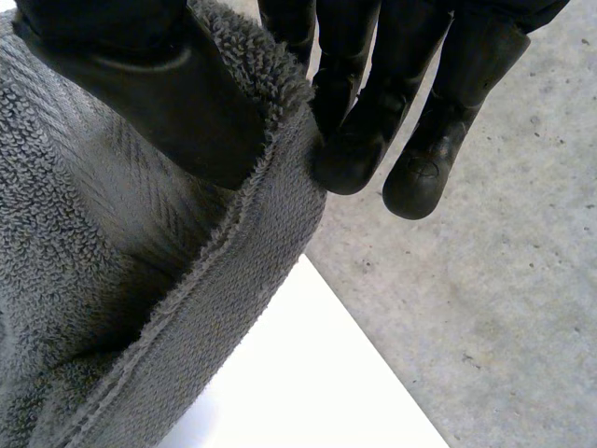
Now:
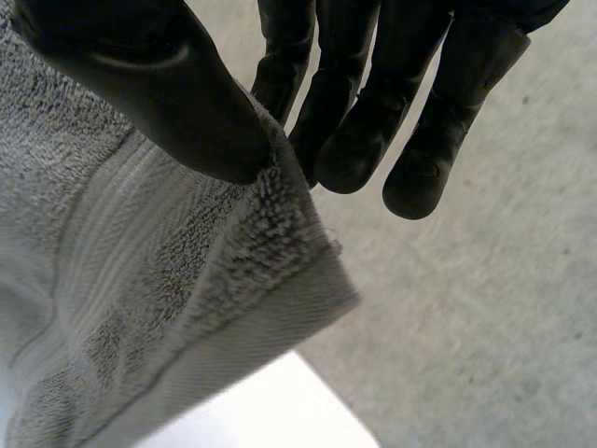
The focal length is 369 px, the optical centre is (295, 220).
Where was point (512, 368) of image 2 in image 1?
out of view
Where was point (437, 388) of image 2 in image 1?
out of view
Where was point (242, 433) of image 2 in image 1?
out of view
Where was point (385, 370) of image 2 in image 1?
[533, 435]
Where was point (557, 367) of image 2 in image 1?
out of view
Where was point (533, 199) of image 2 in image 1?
out of view
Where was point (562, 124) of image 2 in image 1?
out of view
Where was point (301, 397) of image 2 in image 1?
out of view
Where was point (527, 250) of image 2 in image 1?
out of view
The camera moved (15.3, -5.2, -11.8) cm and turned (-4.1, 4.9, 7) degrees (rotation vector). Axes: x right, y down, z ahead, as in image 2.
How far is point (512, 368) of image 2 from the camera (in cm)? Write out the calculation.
In image 1: out of view, so can't triangulate
Estimated depth ≈ 60.3 cm
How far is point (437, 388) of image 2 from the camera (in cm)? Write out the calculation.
In image 1: out of view, so can't triangulate
Estimated depth ≈ 64.5 cm
